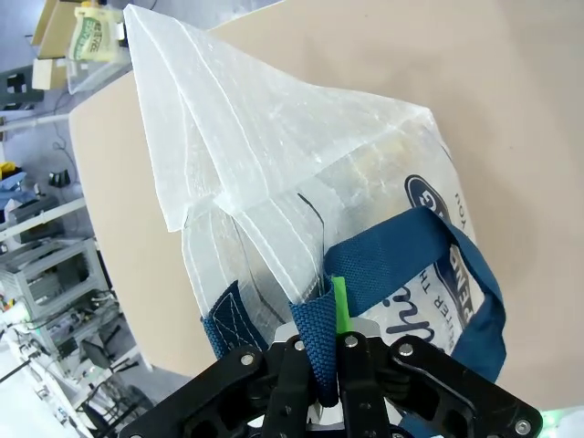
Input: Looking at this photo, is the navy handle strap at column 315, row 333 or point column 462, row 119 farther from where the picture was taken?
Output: Point column 462, row 119.
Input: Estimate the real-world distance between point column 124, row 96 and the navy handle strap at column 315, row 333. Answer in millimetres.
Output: ~525 millimetres.
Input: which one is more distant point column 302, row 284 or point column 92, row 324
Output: Point column 92, row 324.
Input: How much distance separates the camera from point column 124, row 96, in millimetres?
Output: ~468 millimetres.
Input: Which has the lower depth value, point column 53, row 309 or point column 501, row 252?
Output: Point column 501, row 252.
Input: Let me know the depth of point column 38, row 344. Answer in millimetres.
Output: ~1339 millimetres.
